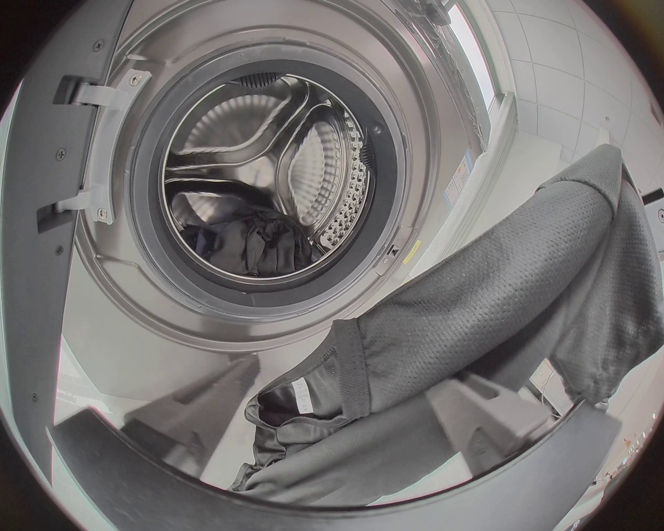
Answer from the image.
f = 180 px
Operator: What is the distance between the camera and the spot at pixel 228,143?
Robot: I'd say 30.6 cm.
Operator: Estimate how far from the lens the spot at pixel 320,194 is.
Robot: That's 48.0 cm.
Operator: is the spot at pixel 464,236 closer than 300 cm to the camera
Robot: yes
